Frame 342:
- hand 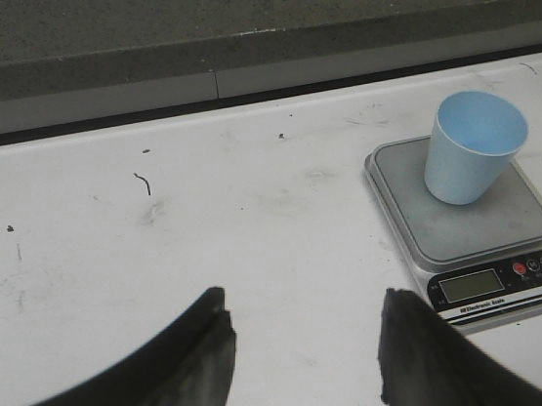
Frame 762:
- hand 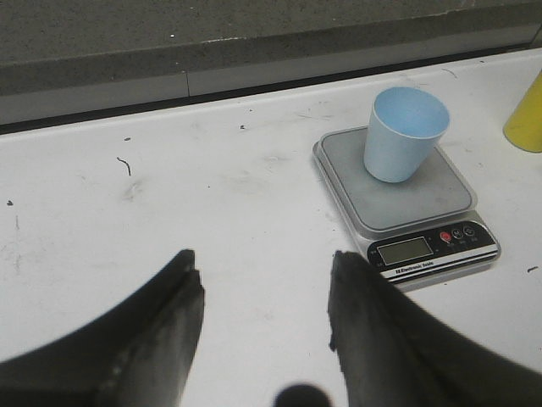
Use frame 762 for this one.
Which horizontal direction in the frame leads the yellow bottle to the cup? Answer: left
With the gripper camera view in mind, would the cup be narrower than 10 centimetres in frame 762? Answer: yes
